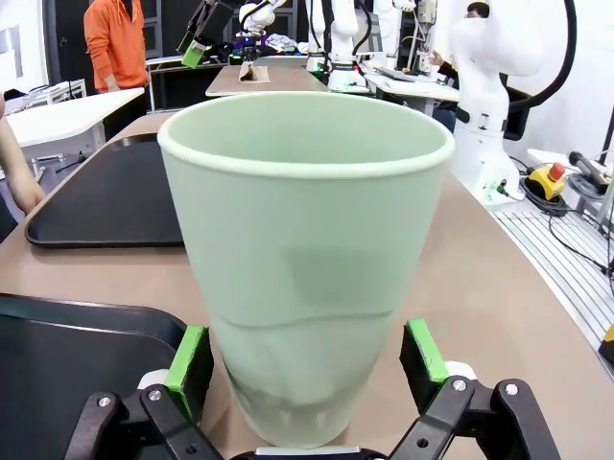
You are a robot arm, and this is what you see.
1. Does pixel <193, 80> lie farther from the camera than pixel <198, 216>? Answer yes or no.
yes
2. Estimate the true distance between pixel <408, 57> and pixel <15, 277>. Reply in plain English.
469.0 cm
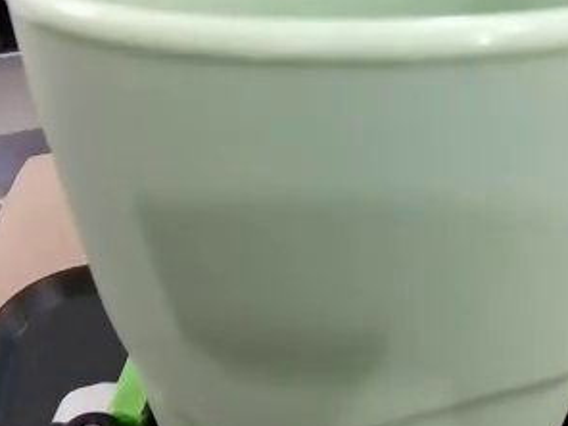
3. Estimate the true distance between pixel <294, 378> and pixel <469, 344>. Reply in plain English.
1.9 cm
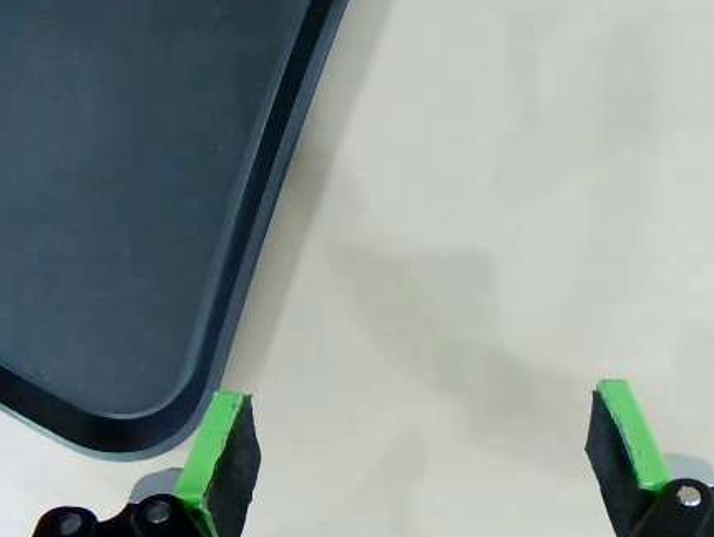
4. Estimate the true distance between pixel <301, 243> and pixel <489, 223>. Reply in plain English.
6.7 cm
